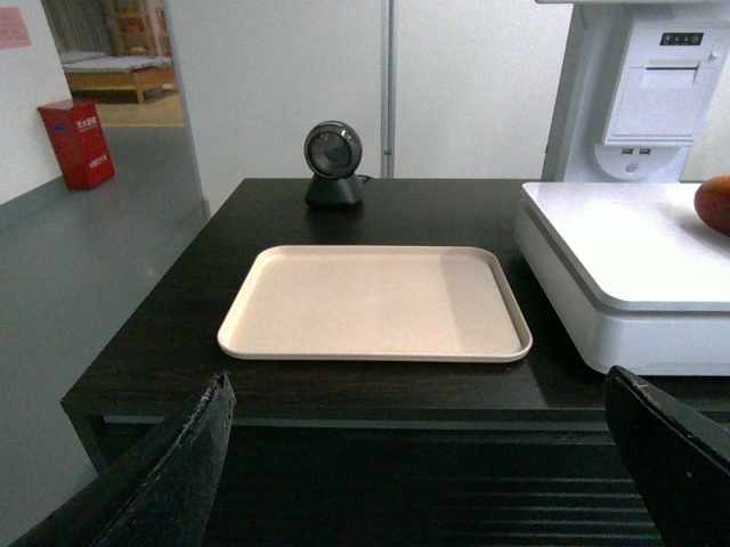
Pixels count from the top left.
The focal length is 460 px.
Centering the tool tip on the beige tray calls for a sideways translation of 6.8 centimetres left.
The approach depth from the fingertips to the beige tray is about 35.9 centimetres.
